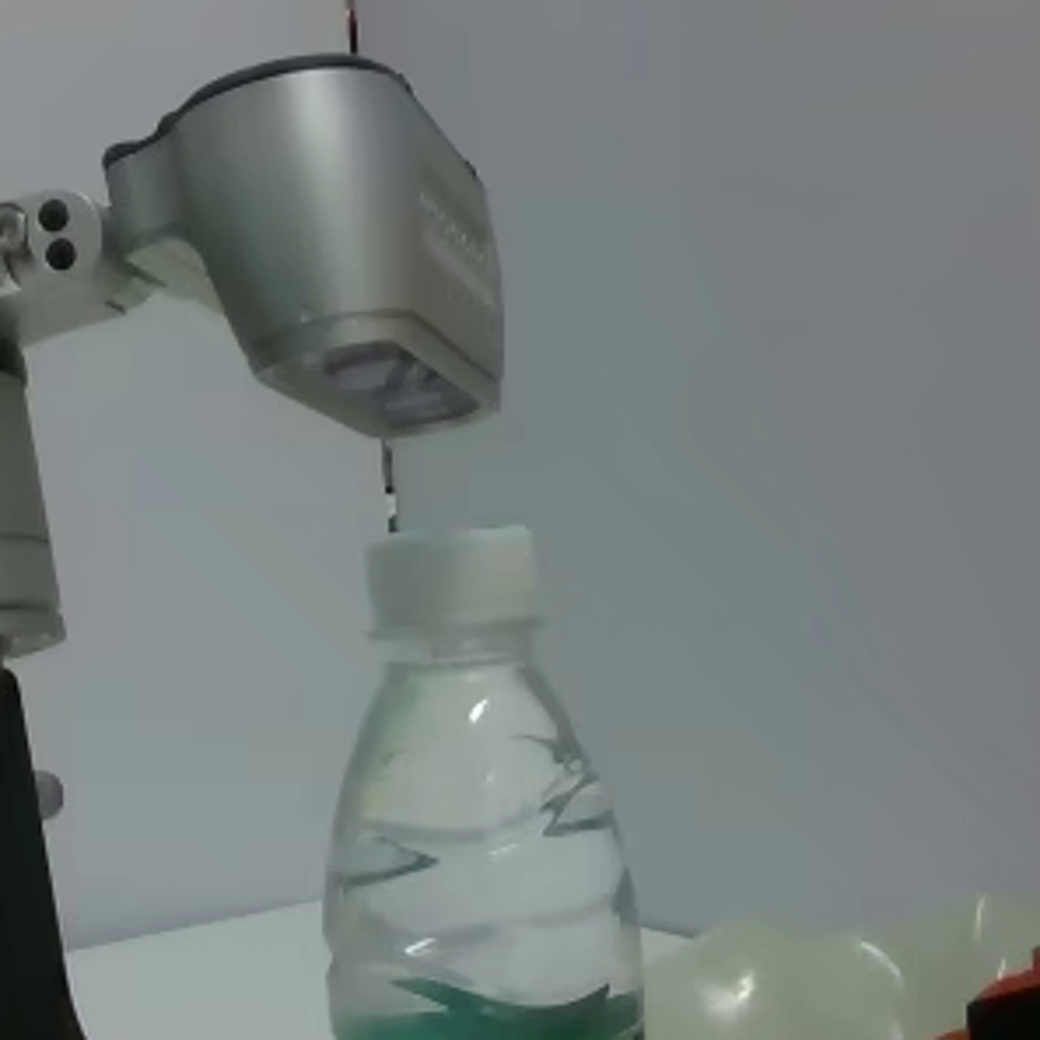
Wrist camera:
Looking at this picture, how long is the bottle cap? 3.1 cm.
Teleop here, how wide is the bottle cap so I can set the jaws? 1.7 cm.
